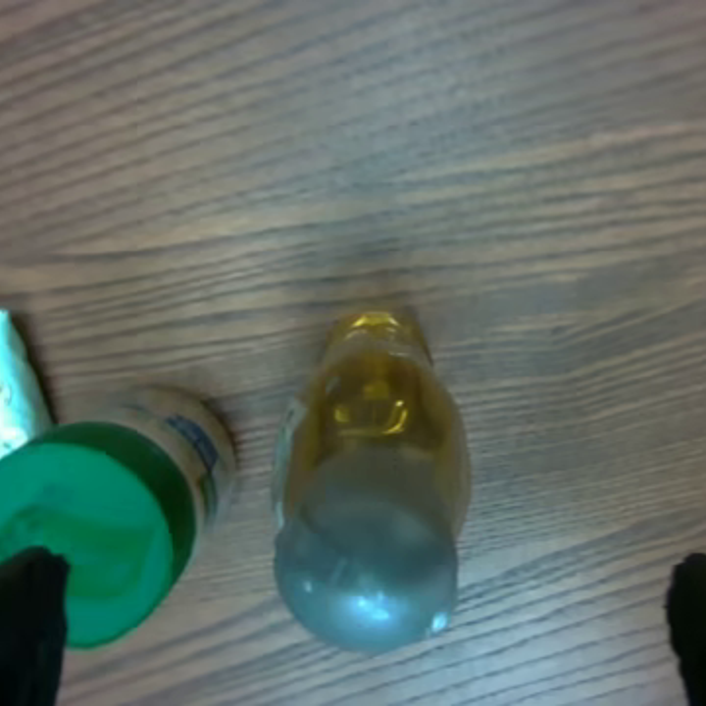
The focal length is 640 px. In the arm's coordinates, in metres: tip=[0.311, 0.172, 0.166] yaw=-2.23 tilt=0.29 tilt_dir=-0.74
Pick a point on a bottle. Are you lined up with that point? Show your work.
Bottle: at (373, 473)
Going straight down, the gripper lands at: (380, 564)
Error right in the picture ≈ -0.002 m
Error up in the picture ≈ 0.010 m
Picture right, in the arm's axes = (cos(yaw), sin(yaw)) = (cos(-2.23), sin(-2.23)) = (-0.612, -0.790)
Picture up, in the arm's axes = (-sin(yaw), cos(yaw)) = (0.790, -0.612)
Move = error right · picture right + error up · picture up = -0.002 · (-0.612, -0.790) + 0.010 · (0.790, -0.612) = (0.009, -0.005) m
Target = tip + move = (0.311, 0.172) + (0.009, -0.005) = (0.320, 0.167) m
Distance to move = √(0.009² + (-0.005)²) = 0.010 m
Lined up (within 0.02 m)? 0.010 < 0.02, so yes
